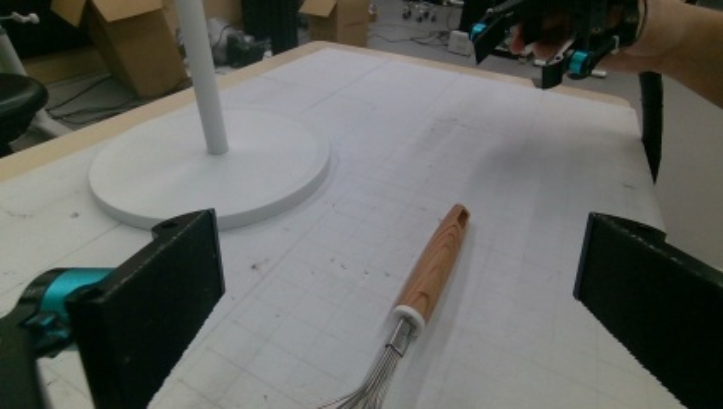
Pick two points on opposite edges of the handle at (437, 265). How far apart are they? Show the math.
True span ≈ 2.0 cm
Edge pixels: (419, 257), (448, 271)
Apparent span = √((448 - 419)² + (271 - 257)²) = 32 px
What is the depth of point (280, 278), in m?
0.240
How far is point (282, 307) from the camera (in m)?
0.221
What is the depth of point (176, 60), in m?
2.023
